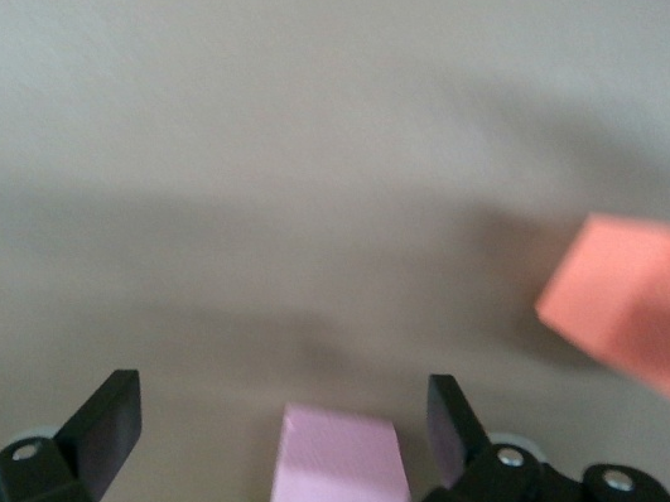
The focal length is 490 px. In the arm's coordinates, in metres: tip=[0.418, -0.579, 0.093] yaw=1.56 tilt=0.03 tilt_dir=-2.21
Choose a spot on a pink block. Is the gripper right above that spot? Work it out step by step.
Pink block: at (333, 464)
Spot straight below the gripper: (301, 317)
Error right in the image ≈ 0.016 m
Error up in the image ≈ -0.056 m
Image right, in the arm's axes = (cos(yaw), sin(yaw)) = (cos(1.56), sin(1.56)) = (0.011, 1.000)
Image up, in the arm's axes = (-sin(yaw), cos(yaw)) = (-1.000, 0.011)
Move = error right × image right + error up × image up = 0.016 × (0.011, 1.000) + (-0.056) × (-1.000, 0.011) = (0.056, 0.015) m
Target = tip + move = (0.418, -0.579) + (0.056, 0.015) = (0.474, -0.564) m
Length of the move = √(0.056² + 0.015²) = 0.058 m
Lined up (within 0.02 m)? 0.058 ≥ 0.02, so no
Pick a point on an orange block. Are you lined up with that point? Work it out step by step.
Orange block: at (632, 317)
Spot straight below the gripper: (301, 317)
Error right in the image ≈ 0.138 m
Error up in the image ≈ 0.014 m
Image right, in the arm's axes = (cos(yaw), sin(yaw)) = (cos(1.56), sin(1.56)) = (0.011, 1.000)
Image up, in the arm's axes = (-sin(yaw), cos(yaw)) = (-1.000, 0.011)
Move = error right × image right + error up × image up = 0.138 × (0.011, 1.000) + 0.014 × (-1.000, 0.011) = (-0.012, 0.138) m
Target = tip + move = (0.418, -0.579) + (-0.012, 0.138) = (0.406, -0.441) m
Length of the move = √((-0.012)² + 0.138²) = 0.139 m
Lined up (within 0.02 m)? 0.139 ≥ 0.02, so no
